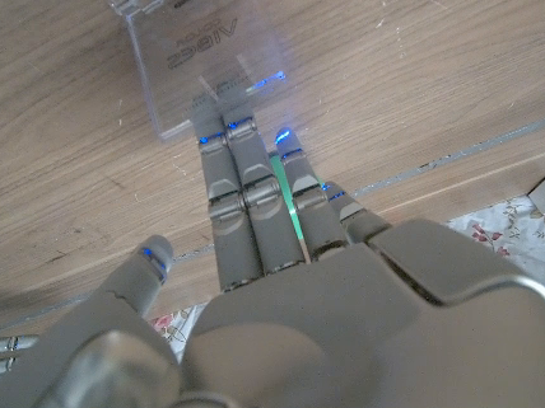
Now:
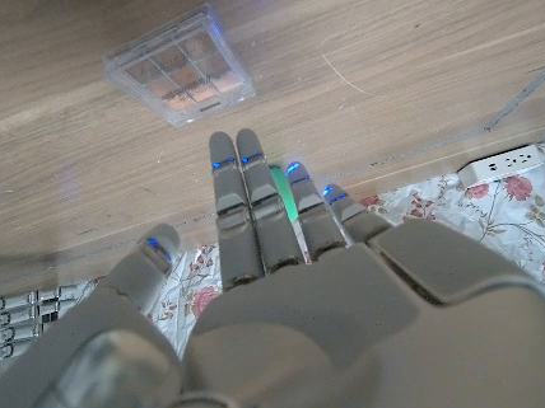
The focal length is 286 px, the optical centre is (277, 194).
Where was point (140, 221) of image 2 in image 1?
[123, 246]
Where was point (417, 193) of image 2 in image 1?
[477, 224]
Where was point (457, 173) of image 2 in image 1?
[529, 196]
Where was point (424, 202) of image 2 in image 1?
[490, 235]
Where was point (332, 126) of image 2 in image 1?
[368, 72]
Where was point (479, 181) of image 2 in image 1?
out of view
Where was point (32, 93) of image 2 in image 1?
out of view
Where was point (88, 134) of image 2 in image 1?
out of view
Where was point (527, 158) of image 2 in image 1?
out of view
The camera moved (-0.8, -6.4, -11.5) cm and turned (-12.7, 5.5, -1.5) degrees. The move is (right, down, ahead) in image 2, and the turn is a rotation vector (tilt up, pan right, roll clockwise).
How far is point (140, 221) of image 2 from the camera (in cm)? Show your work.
Same point in image 1: (123, 246)
Lens distortion: small
Without the rotation = (123, 246) rotated by (12.7, -5.5, 1.5) degrees = (88, 179)
Disparity in x = 88 - 140 = -52 px
Pixels from centre = 88 - 277 = -189 px
Depth = (focal length × move right - pixels from centre × move ahead) / disparity = (286 × (-0.8) - (-189) × (-11.5)) / (-52) = (-228.8 - 2173.5) / (-52) = -2402.3 / (-52) = 46.2 cm
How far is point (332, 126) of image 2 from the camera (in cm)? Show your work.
Same point in image 1: (368, 72)
Lens distortion: small, but non-square pixels can throw off triangulation
Estimated depth ≈ 32.2 cm
